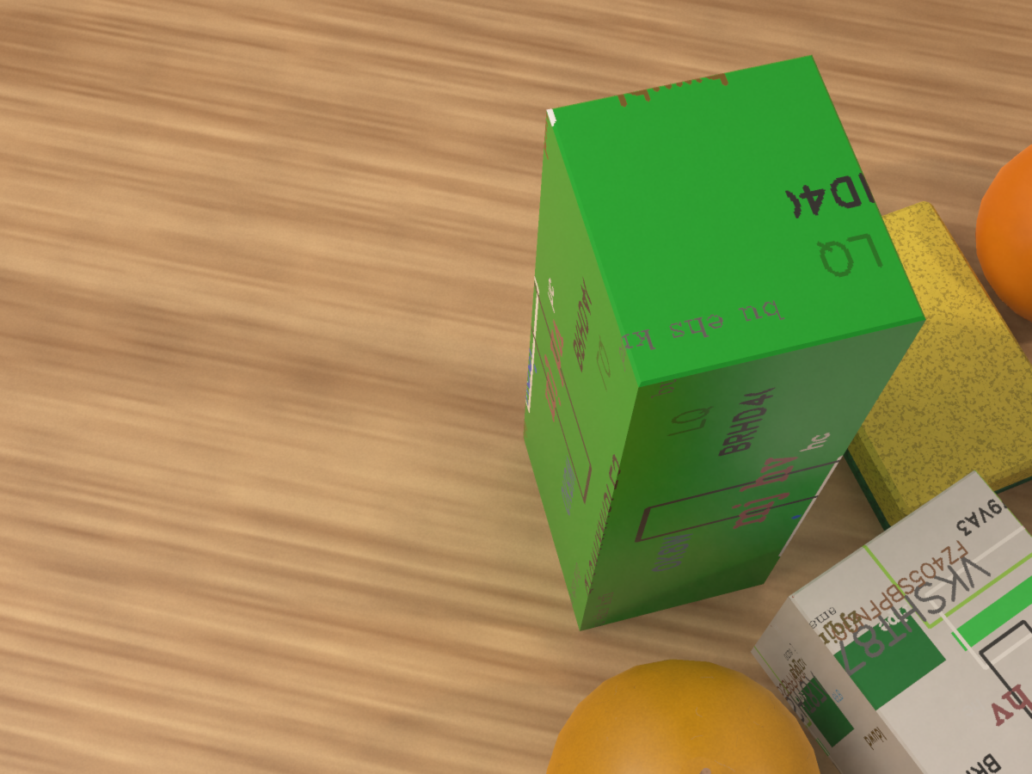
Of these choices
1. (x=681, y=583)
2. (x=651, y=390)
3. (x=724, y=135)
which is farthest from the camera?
(x=681, y=583)

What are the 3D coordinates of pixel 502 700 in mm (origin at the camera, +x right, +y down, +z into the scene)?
(-4, 105, 481)

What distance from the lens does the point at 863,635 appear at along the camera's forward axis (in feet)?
1.391

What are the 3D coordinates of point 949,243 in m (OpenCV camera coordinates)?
(0.161, -0.053, 0.531)

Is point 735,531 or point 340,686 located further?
point 340,686

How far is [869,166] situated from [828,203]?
259 millimetres

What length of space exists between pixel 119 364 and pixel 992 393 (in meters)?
0.316

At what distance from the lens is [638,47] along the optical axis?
596 mm

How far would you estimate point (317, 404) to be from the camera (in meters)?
0.525

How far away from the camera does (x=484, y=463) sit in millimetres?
517

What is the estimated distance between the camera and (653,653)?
19.26 inches

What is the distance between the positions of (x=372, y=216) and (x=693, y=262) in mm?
259

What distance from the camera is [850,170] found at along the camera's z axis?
0.333 metres

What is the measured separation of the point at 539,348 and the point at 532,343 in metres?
0.012

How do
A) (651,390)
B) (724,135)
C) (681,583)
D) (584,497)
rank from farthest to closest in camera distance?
(681,583), (584,497), (724,135), (651,390)

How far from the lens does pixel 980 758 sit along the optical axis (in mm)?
410

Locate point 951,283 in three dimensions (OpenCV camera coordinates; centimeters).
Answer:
(15.9, -3.8, 52.4)

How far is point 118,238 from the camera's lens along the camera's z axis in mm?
552

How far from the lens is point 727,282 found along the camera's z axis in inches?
12.58

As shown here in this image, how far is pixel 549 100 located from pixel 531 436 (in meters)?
0.160

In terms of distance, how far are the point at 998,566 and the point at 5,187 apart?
1.283 ft

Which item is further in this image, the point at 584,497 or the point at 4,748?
the point at 4,748
